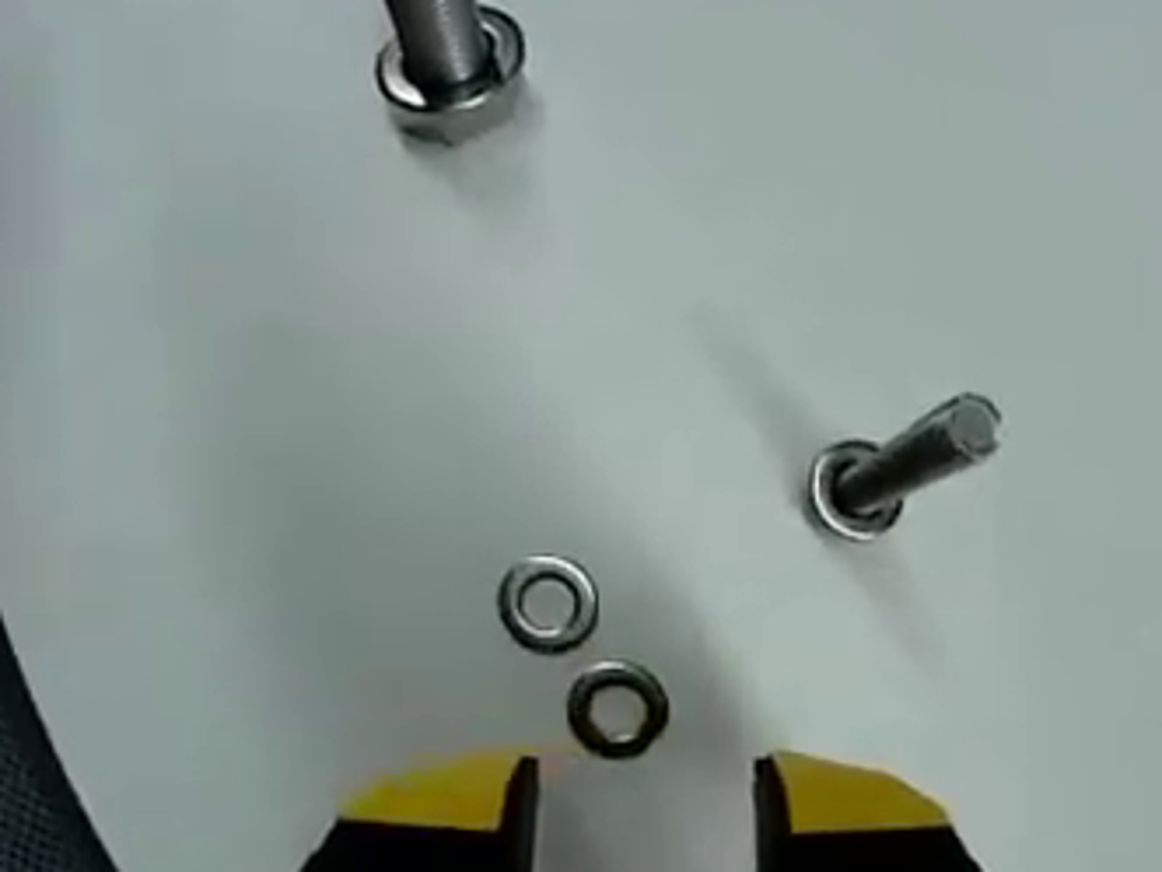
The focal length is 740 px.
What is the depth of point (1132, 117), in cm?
17.2
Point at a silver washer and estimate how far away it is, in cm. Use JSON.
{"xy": [547, 569], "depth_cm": 14.5}
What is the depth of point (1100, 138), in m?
0.169
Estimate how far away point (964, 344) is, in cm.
15.4
